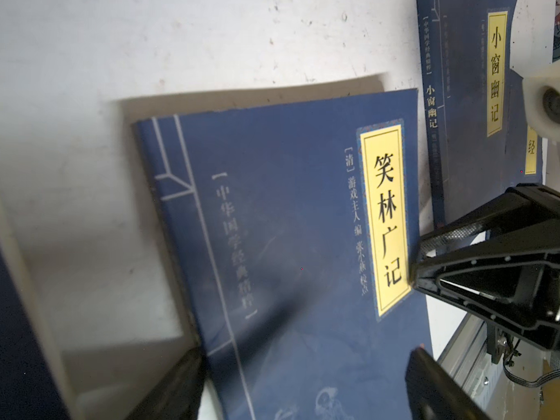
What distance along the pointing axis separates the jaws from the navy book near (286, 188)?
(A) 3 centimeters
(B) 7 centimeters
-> A
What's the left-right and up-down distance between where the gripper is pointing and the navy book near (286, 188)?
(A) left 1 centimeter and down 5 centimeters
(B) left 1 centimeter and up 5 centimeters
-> B
